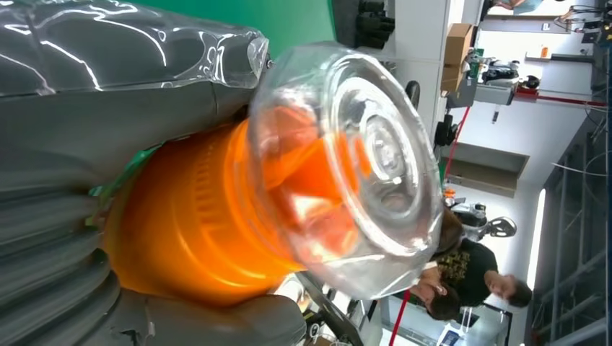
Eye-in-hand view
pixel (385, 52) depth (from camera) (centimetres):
277.9
